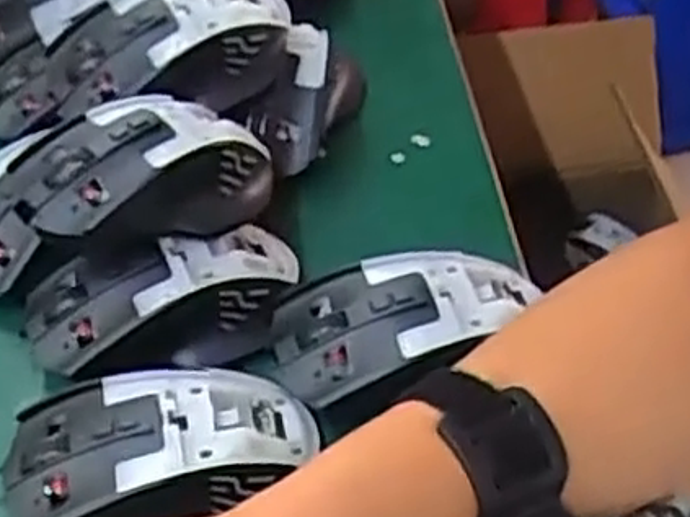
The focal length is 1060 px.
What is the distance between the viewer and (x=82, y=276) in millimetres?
432

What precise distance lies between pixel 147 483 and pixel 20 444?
0.190ft

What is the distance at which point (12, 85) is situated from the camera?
0.529m

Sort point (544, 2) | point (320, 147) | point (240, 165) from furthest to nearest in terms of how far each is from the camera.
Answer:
point (544, 2) > point (320, 147) > point (240, 165)

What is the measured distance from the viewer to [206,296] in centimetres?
42.9

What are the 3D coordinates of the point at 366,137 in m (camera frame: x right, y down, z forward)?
(0.010, -0.060, 0.534)

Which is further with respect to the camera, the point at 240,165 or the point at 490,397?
the point at 240,165

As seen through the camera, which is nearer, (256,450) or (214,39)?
(256,450)

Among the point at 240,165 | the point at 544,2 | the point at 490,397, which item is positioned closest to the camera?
the point at 490,397

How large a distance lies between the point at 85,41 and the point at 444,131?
18.3 centimetres

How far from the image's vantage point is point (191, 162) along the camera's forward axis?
43.0 cm

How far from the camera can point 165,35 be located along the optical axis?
0.472 metres

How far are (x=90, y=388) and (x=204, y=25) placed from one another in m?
0.177

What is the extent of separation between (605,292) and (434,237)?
0.121 metres

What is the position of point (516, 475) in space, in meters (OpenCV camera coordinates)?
(0.054, 0.068, 0.336)

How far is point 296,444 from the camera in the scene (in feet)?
1.323

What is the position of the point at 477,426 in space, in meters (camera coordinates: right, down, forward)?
(0.042, 0.054, 0.341)

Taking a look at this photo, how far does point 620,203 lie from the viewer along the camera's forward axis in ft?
3.917

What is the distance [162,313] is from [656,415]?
0.625 ft

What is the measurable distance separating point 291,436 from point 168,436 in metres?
0.053

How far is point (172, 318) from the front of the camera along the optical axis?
424mm

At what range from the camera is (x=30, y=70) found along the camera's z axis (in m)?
0.526

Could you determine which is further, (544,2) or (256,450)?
(544,2)
